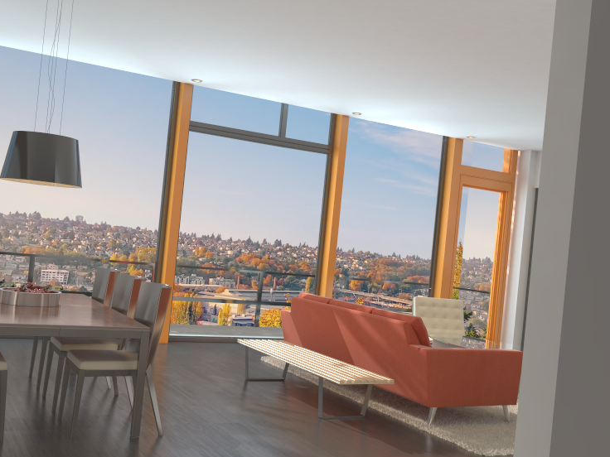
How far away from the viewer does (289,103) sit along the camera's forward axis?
9.57 meters

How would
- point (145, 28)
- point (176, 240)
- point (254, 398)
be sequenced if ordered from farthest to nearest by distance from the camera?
1. point (176, 240)
2. point (145, 28)
3. point (254, 398)

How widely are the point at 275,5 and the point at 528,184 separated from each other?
22.1 feet

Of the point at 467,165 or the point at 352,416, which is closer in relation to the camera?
the point at 352,416

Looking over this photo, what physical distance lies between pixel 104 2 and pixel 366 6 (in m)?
2.18

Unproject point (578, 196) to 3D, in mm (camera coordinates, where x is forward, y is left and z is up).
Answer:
(3254, -1231, 144)

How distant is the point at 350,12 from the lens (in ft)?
18.6

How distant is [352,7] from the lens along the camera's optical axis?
5555 mm

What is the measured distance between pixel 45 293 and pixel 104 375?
1022 mm

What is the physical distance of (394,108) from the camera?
9132 millimetres

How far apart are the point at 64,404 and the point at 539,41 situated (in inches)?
177

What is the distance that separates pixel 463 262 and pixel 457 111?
9.80 feet

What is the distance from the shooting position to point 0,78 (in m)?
8.21

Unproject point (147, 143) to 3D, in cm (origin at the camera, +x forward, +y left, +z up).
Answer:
(897, 189, 102)

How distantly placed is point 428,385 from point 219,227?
4513mm

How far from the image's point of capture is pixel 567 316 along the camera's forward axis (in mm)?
3241

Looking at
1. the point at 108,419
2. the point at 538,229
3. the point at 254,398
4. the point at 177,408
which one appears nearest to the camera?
the point at 538,229

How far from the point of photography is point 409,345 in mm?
5721

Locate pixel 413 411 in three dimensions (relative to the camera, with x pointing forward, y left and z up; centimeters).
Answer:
(611, -92, -154)

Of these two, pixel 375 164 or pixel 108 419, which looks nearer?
pixel 108 419

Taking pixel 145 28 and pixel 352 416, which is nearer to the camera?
pixel 352 416

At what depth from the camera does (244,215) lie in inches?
376

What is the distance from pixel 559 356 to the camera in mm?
3222
